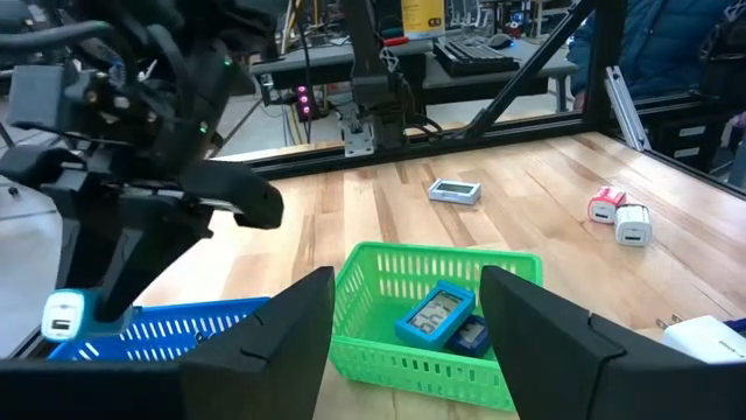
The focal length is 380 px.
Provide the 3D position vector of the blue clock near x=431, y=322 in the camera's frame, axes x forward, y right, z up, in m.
(0.277, 0.041, -0.080)
